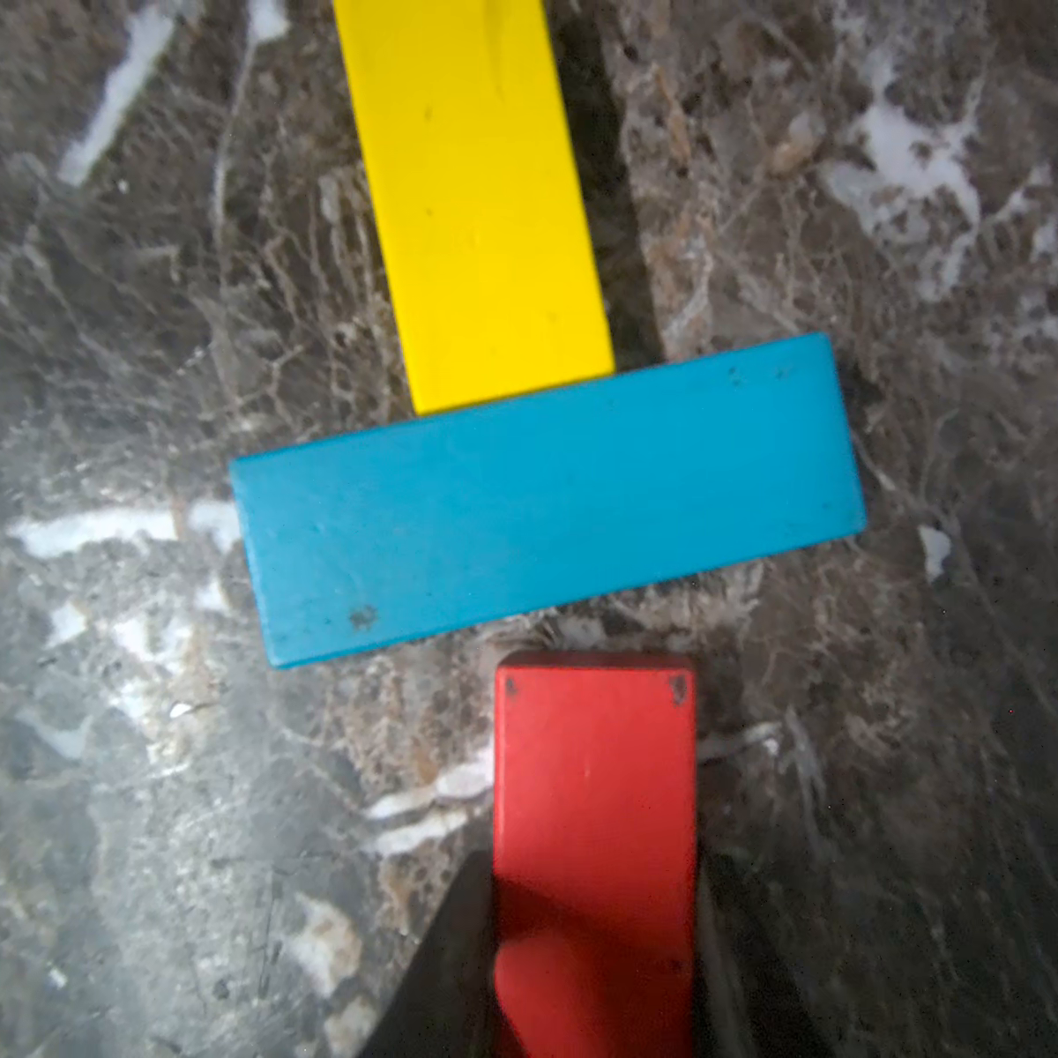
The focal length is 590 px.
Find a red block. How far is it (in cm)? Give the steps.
Location: (592, 805)
Opposite edges: (493, 855), (696, 855)
Size in the image = 696 - 493 = 203 px
Real size ≈ 2.9 cm
Distance from the camera = focal length · real size / size in the image = 590 · 2.9 / 203 = 8.4 cm
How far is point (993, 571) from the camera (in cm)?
10.6
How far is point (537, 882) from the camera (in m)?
0.09
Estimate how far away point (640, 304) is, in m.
0.10
